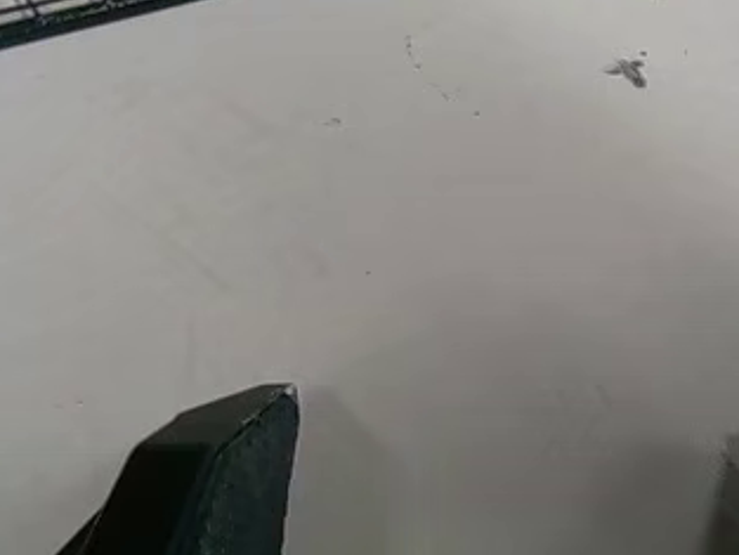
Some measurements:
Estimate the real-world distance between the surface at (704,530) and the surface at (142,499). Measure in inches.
2.3 inches

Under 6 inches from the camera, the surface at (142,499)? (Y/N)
Y

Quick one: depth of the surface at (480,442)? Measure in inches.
4.2 inches

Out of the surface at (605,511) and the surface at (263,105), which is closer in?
the surface at (605,511)

